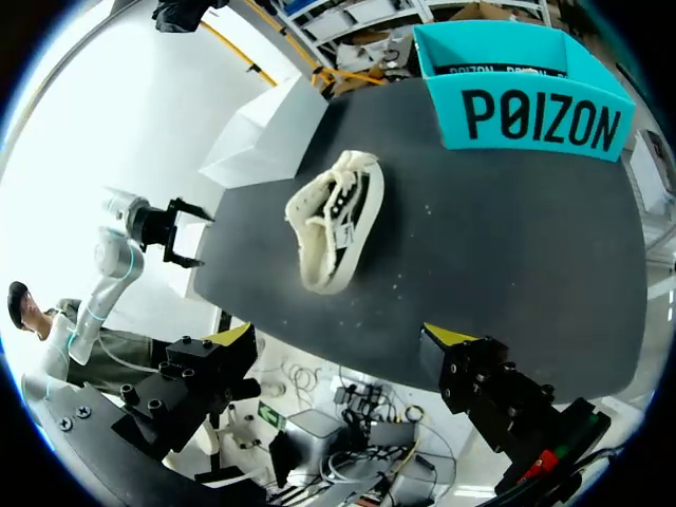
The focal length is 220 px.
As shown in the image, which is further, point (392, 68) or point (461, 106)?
point (392, 68)

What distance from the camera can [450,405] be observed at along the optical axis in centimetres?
6.6

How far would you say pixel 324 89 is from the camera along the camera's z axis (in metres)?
1.875

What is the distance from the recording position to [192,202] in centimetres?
134.2

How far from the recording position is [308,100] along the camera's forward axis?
1.705ft

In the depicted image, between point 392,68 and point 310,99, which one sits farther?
point 392,68

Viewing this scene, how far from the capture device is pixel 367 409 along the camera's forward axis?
2.658ft

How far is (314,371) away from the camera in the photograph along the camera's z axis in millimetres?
1146

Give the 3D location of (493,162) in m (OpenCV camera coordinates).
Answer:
(0.255, -0.146, 0.283)

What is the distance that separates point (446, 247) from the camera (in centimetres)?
29.4

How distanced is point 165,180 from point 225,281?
1196 mm

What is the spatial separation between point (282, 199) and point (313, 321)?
1.017ft

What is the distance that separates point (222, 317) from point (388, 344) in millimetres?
1714

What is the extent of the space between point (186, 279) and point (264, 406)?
1.014 meters

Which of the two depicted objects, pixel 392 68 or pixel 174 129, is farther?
pixel 392 68

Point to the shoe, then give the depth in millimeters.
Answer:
(335, 218), 309 millimeters

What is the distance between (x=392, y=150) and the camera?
1.311 ft

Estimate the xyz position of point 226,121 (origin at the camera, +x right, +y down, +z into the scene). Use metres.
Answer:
(-0.907, -1.036, 1.416)
